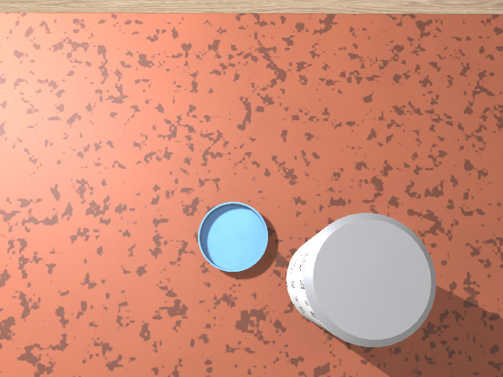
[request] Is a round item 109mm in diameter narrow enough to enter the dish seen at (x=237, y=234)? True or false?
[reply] False.
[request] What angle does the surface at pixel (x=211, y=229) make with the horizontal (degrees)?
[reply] Approximately 0 deg.
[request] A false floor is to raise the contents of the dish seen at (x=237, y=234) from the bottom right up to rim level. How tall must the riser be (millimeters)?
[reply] Approximately 6mm.
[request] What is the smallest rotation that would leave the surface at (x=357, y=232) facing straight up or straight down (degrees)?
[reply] Approximately 0 deg.
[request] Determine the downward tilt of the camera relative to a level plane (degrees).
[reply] Approximately 78 deg.
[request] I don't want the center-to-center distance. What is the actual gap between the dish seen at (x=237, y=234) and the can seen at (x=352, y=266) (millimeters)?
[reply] Approximately 20mm.
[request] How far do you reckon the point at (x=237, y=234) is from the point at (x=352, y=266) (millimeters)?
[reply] Approximately 137mm.
